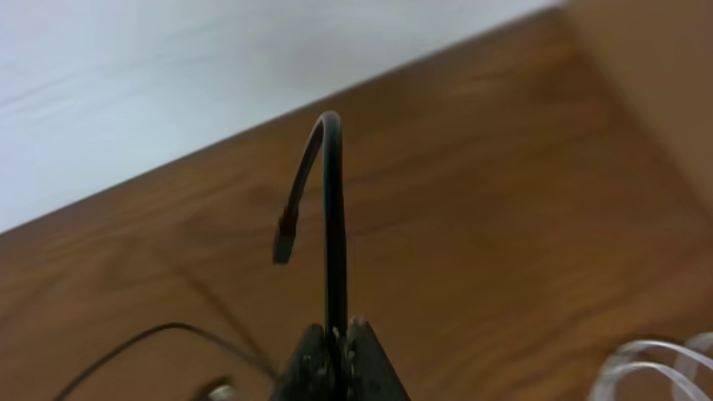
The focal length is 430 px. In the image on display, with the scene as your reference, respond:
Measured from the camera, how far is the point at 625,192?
43.5 cm

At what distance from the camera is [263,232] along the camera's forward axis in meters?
0.42

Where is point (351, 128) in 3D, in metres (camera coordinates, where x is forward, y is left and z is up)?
(0.458, 0.006, 0.076)

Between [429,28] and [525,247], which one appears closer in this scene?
[525,247]

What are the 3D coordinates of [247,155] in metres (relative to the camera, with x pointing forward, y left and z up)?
(0.448, 0.115, 0.047)

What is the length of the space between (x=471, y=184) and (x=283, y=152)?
0.19 metres

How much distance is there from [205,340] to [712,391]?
0.44m

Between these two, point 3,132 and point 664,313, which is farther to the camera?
point 664,313

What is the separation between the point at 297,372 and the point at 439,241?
0.36 meters

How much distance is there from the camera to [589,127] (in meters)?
0.46

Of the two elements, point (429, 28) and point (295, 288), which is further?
point (429, 28)

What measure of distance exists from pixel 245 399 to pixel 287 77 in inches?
11.68

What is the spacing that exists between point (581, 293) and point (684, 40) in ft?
0.81

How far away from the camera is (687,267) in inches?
16.14

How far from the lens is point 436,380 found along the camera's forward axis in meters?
0.38

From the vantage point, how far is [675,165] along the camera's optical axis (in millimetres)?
444

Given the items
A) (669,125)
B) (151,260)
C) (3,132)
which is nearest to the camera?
(3,132)

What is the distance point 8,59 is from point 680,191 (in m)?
0.57

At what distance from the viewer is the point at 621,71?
0.47m

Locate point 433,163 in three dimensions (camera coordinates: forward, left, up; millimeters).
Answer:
(445, -78, 38)

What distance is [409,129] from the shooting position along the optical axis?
18.02 inches

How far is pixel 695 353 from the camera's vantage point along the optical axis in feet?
1.26

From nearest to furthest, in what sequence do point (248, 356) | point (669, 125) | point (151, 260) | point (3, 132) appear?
point (3, 132), point (248, 356), point (151, 260), point (669, 125)
